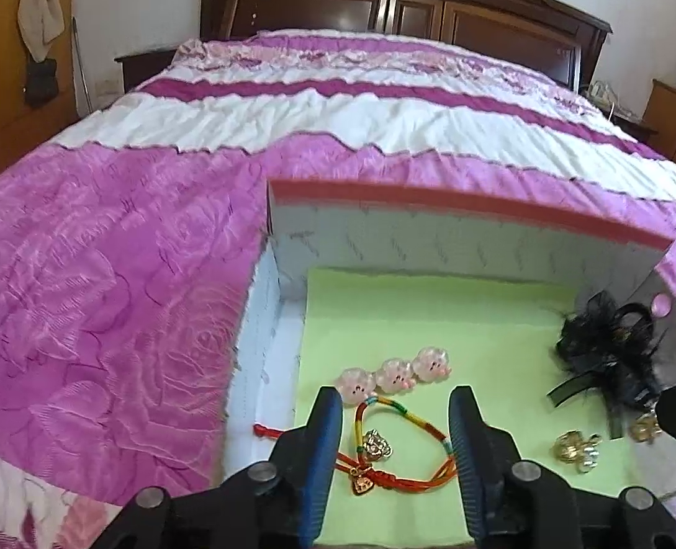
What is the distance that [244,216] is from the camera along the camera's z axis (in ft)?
0.983

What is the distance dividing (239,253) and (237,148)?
0.227 metres

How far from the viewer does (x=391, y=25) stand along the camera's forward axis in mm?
1444

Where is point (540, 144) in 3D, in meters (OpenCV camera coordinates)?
(0.343, -0.236, 0.572)

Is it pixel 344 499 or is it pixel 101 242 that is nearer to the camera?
pixel 344 499

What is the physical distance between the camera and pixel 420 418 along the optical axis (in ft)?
0.597

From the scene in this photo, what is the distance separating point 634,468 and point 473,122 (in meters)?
0.599

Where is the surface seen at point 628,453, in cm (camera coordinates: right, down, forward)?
(16.6, 10.3, 15.5)

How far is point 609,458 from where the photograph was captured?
15.6 centimetres

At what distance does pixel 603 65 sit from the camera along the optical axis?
1.485 meters

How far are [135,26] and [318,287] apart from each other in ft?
7.063

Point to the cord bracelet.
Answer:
(399, 444)

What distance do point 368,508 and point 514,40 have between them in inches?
76.50

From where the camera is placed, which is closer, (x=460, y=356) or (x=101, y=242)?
(x=460, y=356)

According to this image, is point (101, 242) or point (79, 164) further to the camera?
point (79, 164)

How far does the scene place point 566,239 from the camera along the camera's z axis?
8.09 inches

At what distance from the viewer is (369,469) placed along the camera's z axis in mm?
158

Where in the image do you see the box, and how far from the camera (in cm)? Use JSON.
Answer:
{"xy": [459, 209], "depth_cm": 19.9}

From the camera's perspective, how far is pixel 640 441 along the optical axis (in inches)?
6.28
